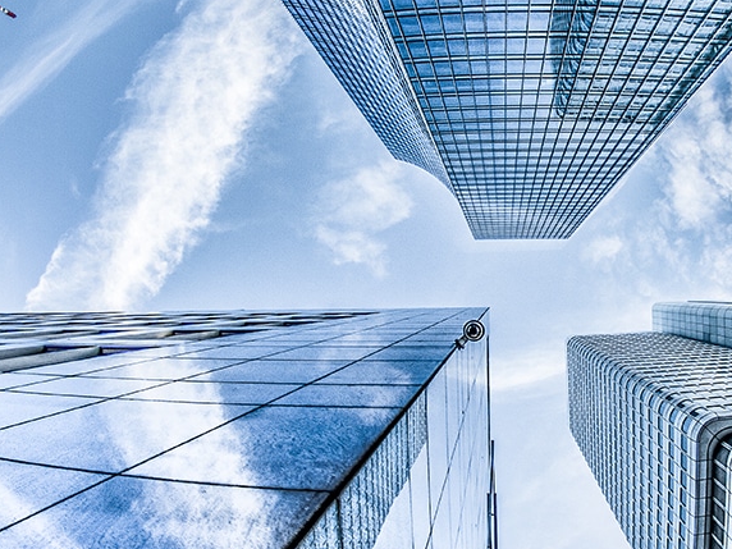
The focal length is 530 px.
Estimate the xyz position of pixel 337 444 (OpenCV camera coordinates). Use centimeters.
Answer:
(-17, 165, 532)

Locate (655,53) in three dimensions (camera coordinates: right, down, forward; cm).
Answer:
(2347, -1795, 3879)

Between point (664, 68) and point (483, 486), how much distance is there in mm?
41207

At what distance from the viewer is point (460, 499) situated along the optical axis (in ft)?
34.0

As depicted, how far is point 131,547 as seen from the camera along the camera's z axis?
148 inches

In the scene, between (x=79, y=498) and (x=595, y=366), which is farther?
(x=595, y=366)

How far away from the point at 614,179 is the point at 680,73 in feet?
99.2

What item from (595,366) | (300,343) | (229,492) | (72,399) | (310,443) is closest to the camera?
(229,492)

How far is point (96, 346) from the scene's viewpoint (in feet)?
49.0

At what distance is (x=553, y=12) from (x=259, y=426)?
36.9 meters

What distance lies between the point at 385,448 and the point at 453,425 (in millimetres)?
4836

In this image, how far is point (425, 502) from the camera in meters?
7.18

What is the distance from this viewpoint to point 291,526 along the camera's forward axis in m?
3.84

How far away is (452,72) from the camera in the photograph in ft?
141

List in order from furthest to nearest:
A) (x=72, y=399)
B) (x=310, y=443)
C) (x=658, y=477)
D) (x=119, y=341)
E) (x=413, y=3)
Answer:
1. (x=658, y=477)
2. (x=413, y=3)
3. (x=119, y=341)
4. (x=72, y=399)
5. (x=310, y=443)

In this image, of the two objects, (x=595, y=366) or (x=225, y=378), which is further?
(x=595, y=366)

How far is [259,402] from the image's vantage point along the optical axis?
7.08 metres

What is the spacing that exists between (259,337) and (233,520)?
11543 mm

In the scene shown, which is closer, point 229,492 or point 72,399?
point 229,492

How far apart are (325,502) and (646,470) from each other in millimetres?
53300

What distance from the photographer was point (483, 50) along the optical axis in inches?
1549

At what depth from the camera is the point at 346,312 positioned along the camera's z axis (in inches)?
1166

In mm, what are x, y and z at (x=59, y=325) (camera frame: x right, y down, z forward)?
(-11911, 2232, 26508)
